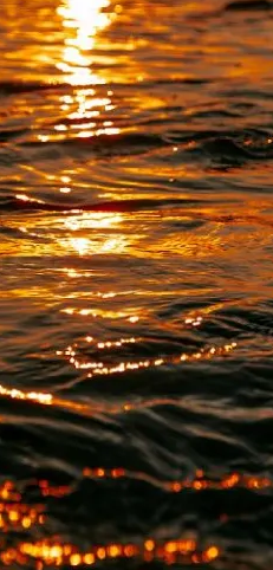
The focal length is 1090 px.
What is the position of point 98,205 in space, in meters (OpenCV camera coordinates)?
(-0.34, -0.72, 9.84)

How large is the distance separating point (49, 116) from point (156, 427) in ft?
41.6

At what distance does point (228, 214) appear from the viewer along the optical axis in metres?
9.32

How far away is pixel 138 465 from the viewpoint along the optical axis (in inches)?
167

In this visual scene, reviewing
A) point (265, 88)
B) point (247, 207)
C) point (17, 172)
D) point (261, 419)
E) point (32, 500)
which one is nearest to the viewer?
point (32, 500)

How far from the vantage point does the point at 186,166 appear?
12266 millimetres

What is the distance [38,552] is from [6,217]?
5.80 m

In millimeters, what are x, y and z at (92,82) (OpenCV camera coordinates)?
(-919, -4262, 22786)

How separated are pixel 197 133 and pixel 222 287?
8073 millimetres

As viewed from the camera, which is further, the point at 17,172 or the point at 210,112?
the point at 210,112

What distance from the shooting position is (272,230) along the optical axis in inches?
338

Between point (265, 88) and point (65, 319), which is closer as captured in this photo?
point (65, 319)

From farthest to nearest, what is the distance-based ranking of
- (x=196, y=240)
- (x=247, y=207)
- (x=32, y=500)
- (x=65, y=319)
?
1. (x=247, y=207)
2. (x=196, y=240)
3. (x=65, y=319)
4. (x=32, y=500)

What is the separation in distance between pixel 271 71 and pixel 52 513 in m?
20.8

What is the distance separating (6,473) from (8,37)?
34.6 metres

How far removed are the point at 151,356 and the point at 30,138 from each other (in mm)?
9178

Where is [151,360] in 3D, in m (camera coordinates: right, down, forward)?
(0.08, 0.37, 5.36)

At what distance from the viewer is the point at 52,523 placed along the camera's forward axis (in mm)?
3796

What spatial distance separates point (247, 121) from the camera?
15710mm

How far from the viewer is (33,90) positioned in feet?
67.7

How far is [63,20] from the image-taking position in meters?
55.5

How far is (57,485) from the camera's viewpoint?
407 cm

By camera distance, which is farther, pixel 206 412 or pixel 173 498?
pixel 206 412
